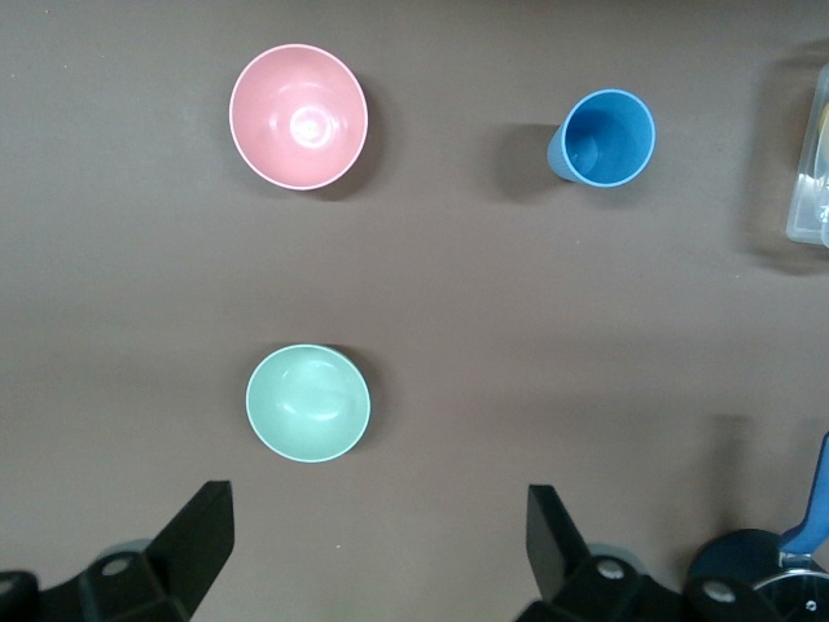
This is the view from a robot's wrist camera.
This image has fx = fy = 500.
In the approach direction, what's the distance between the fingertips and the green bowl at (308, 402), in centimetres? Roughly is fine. 42
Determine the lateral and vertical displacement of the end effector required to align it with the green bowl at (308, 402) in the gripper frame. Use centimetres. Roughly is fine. left by 11 / down by 9
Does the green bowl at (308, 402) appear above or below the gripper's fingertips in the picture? above
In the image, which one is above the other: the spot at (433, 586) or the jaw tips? the jaw tips
